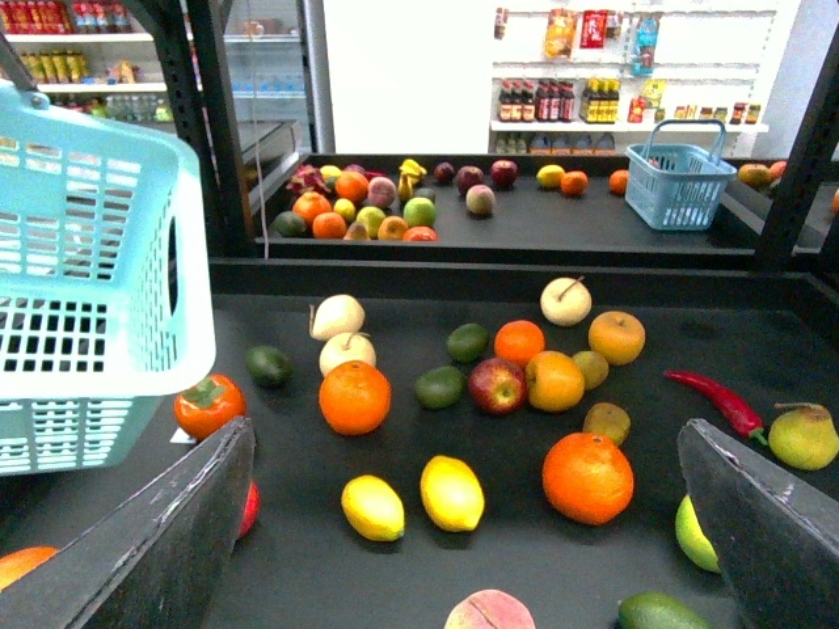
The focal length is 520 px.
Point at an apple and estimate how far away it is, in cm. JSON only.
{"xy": [497, 385], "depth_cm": 73.6}
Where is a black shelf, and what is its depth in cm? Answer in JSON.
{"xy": [290, 447], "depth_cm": 71.1}
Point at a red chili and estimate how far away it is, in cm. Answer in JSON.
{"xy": [715, 400], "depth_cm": 76.8}
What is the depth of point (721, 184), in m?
1.447
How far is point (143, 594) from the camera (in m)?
0.068
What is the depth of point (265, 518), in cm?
61.3
